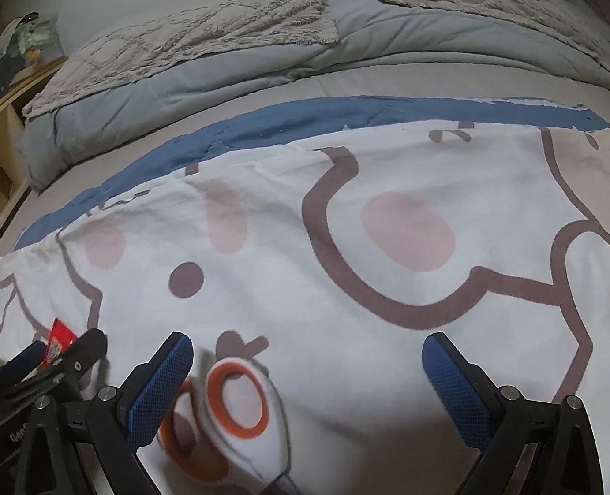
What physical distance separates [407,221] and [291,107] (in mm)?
150

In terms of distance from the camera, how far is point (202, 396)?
0.105m

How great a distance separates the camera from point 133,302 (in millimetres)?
145

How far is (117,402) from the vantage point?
2.28 inches

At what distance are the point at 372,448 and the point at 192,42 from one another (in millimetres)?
546

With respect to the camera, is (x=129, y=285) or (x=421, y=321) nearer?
(x=421, y=321)

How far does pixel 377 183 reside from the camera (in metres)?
0.141

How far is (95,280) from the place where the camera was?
165mm

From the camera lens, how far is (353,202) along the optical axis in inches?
5.49

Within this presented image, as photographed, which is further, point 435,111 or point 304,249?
point 435,111

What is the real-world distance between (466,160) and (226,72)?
1.265 feet

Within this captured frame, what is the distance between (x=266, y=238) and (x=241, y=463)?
0.366 feet

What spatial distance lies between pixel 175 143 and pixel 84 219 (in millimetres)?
114

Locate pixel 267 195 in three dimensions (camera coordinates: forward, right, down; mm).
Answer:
(152, -21, -30)

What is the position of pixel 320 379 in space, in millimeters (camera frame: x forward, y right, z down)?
(101, 6, 54)

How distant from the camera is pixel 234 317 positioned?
12.6 cm

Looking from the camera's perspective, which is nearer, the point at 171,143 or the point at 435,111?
the point at 435,111

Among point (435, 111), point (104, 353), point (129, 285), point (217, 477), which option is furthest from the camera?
point (435, 111)

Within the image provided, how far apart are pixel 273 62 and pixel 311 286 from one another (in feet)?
1.271

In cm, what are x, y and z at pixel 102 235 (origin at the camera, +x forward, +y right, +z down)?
(17.9, -16.8, -1.1)

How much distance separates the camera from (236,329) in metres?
0.122

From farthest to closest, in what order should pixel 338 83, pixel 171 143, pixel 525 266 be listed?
pixel 338 83 > pixel 171 143 > pixel 525 266

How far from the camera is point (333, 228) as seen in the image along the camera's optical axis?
0.136 m
